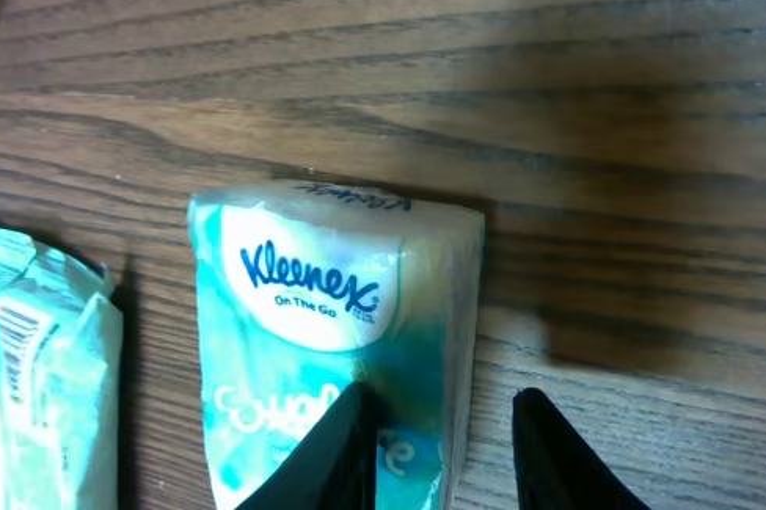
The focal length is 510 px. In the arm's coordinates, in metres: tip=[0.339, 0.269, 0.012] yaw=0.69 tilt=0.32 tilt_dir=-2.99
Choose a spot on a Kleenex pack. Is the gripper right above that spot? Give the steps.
Kleenex pack: pixel (338, 284)
Spot straight below the gripper: (457, 411)
Error right in the picture ≈ -0.019 m
Error up in the picture ≈ 0.026 m
Picture right, in the arm's axes = (cos(yaw), sin(yaw)) = (cos(0.69), sin(0.69)) = (0.771, 0.637)
Picture up, in the arm's axes = (-sin(yaw), cos(yaw)) = (-0.637, 0.771)
Move = error right × picture right + error up × picture up = -0.019 × (0.771, 0.637) + 0.026 × (-0.637, 0.771) = (-0.031, 0.008) m
Goal = tip + move = (0.339, 0.269) + (-0.031, 0.008) = (0.308, 0.277) m
Length of the move = √((-0.031)² + 0.008²) = 0.032 m
Lined up (within 0.02 m)? 0.032 ≥ 0.02, so no
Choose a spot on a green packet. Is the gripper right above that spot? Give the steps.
Green packet: pixel (32, 369)
Spot straight below the gripper: (457, 411)
Error right in the picture ≈ -0.109 m
Error up in the picture ≈ -0.009 m, ignoring height (the point only appears above the landing spot because of the viewpoint)
Picture right, in the arm's axes = (cos(yaw), sin(yaw)) = (cos(0.69), sin(0.69)) = (0.771, 0.637)
Picture up, in the arm's axes = (-sin(yaw), cos(yaw)) = (-0.637, 0.771)
Move = error right × picture right + error up × picture up = -0.109 × (0.771, 0.637) + (-0.009) × (-0.637, 0.771) = (-0.078, -0.076) m
Goal = tip + move = (0.339, 0.269) + (-0.078, -0.076) = (0.261, 0.193) m
Length of the move = √((-0.078)² + (-0.076)²) = 0.109 m
Lined up (within 0.02 m)? 0.109 ≥ 0.02, so no
